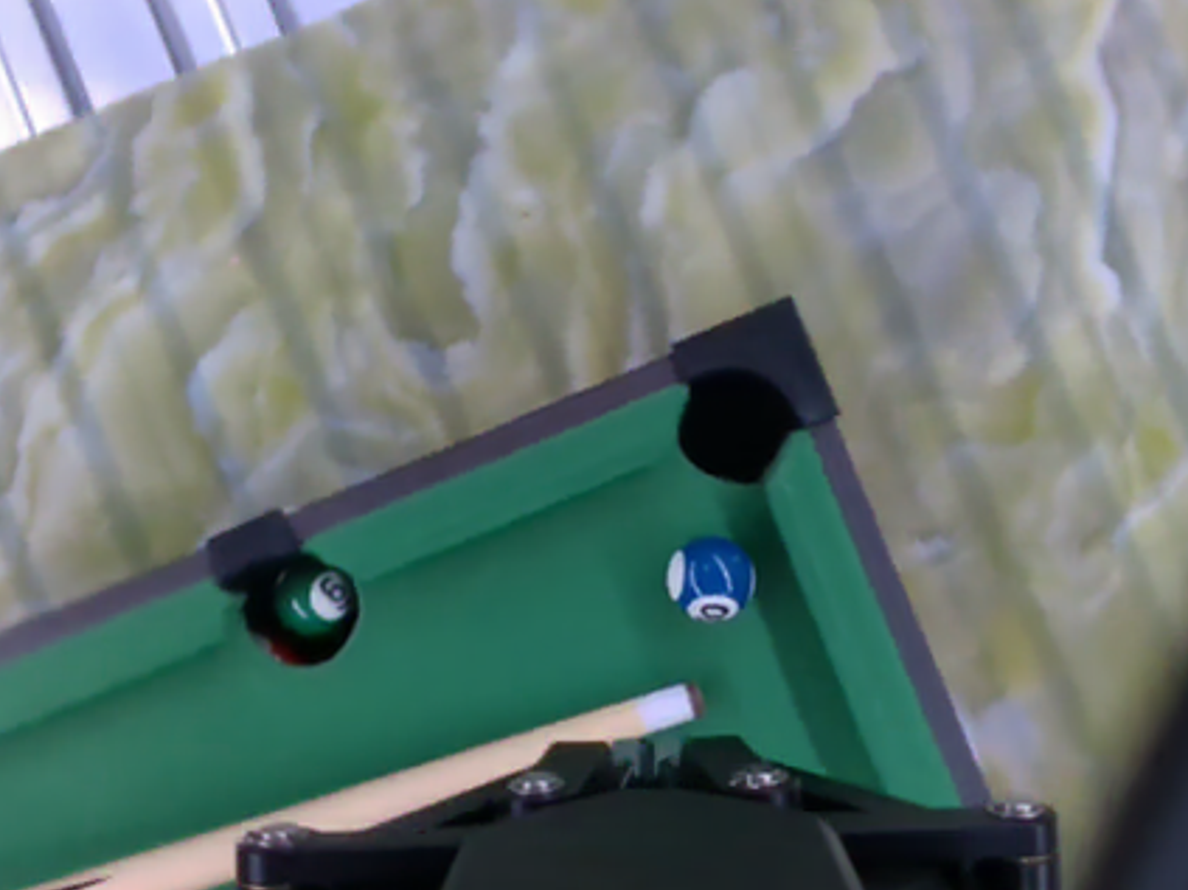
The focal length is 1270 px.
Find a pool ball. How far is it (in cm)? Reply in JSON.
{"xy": [711, 576], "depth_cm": 37.0}
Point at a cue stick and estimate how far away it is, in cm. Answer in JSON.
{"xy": [150, 880], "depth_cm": 36.7}
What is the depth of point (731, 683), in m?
0.393
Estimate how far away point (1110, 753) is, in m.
0.444
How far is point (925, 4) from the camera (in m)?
0.453
